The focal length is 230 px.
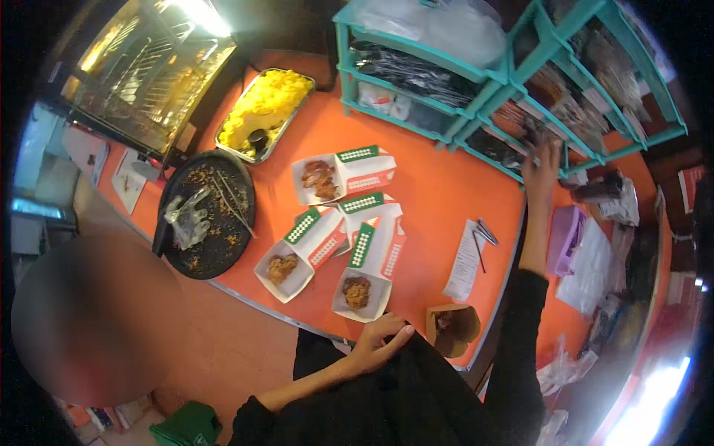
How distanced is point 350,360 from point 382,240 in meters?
0.27

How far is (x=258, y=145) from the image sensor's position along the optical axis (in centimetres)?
56.2

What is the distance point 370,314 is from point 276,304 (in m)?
0.28

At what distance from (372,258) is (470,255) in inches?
10.83

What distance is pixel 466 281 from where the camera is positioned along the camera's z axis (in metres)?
0.56

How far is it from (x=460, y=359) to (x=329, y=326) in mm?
407

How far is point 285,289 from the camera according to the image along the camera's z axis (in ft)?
1.75

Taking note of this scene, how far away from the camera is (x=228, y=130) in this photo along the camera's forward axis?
0.52 metres

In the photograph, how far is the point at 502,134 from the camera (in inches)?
16.63

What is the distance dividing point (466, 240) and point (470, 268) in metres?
0.08

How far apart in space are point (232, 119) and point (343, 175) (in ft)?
1.22

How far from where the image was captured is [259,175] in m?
0.56

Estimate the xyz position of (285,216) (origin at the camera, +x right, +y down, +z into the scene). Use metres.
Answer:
(-0.201, -0.037, 0.581)

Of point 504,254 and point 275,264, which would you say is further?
point 504,254

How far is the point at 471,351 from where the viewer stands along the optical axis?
55.9cm

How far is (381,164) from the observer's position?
1.757 ft

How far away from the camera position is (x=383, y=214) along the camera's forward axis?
0.52 meters

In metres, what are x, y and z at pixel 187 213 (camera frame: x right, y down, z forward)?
(-0.437, -0.043, 0.455)

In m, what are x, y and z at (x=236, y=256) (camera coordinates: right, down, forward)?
(-0.308, 0.063, 0.502)
